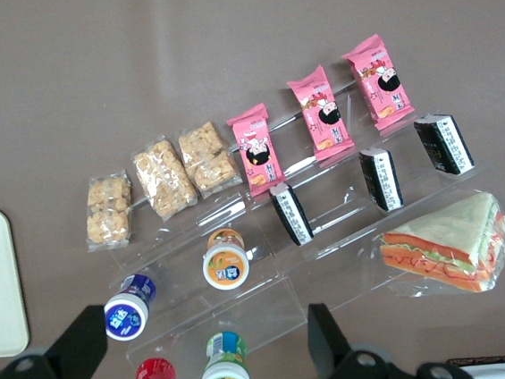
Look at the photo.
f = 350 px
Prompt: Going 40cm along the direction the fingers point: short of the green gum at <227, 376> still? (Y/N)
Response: N

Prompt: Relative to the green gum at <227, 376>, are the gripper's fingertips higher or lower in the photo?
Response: higher

